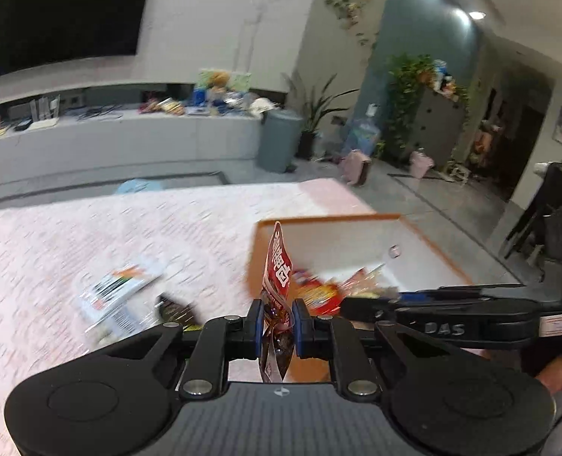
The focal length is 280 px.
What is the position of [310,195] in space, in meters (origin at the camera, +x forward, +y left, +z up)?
(0.741, -0.077, 0.086)

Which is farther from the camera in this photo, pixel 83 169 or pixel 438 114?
pixel 438 114

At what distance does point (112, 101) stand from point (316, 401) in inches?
81.24

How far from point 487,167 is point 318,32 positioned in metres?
4.164

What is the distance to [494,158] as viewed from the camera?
3962 mm

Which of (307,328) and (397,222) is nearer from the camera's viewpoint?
(307,328)

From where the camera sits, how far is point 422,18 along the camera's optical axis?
2087mm

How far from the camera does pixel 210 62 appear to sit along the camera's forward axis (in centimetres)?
166.3

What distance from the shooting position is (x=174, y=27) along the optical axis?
4.531 ft

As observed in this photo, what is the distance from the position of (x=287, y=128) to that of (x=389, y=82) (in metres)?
1.496

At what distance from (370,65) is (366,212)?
85.68 inches

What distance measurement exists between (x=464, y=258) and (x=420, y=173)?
4.651 feet

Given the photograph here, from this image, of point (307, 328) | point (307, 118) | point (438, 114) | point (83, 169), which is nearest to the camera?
point (307, 328)

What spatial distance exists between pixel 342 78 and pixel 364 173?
96.3cm

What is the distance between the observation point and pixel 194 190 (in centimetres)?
63.5

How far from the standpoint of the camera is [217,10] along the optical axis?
1.435 metres

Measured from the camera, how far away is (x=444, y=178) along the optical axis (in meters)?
3.229

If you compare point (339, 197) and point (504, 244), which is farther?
point (504, 244)

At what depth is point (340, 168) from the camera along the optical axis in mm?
2209

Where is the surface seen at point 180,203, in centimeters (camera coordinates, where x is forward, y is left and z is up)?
(57.5, 21.3, 5.3)

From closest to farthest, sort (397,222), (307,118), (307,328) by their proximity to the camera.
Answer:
1. (307,328)
2. (397,222)
3. (307,118)

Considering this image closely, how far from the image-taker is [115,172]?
1489 mm

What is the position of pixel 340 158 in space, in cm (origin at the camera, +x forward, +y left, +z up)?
(240.8, -52.8, 62.1)
